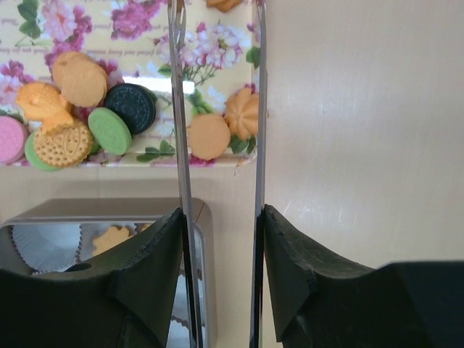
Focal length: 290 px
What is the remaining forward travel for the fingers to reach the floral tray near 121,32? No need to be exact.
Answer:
Approx. 18 centimetres
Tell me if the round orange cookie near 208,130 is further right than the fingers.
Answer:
No
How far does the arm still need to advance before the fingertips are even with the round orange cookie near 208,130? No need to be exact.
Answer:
Approx. 11 centimetres
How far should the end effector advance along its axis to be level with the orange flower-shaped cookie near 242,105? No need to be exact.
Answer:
Approx. 12 centimetres
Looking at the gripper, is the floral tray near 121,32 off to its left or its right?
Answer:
Left
